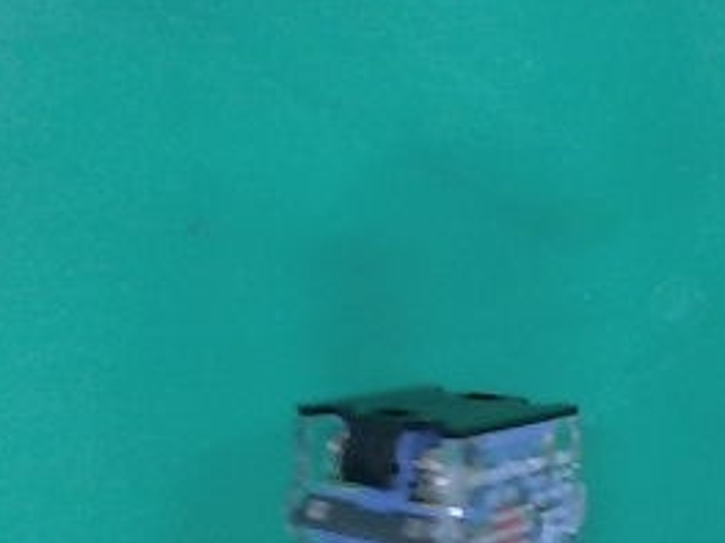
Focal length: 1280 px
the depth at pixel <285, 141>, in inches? 8.0 inches.
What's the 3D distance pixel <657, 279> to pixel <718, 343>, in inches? About 0.6 inches apart.
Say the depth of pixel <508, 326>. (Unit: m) Maybe 0.213 meters.
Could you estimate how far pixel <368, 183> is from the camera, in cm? Looks like 20.5 centimeters.
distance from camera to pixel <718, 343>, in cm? It's 22.1 centimeters away.
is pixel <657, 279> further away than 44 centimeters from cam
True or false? False
